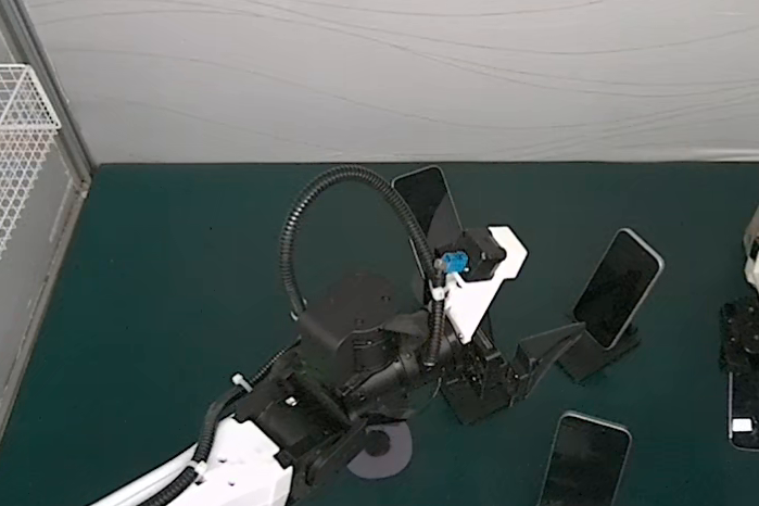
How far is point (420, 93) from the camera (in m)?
1.169
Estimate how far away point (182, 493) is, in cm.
49.6
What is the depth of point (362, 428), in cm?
58.6
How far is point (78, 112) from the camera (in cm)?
119.2
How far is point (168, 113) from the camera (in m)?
1.185
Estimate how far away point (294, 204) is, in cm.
50.8
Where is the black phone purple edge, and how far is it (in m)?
(624, 265), 0.940 m
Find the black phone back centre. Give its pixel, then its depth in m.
(424, 198), 1.020 m
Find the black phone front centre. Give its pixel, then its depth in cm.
(586, 480), 79.3 cm
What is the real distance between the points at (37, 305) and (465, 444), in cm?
64.7
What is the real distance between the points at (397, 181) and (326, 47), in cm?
23.2
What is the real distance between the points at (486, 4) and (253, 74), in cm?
35.0
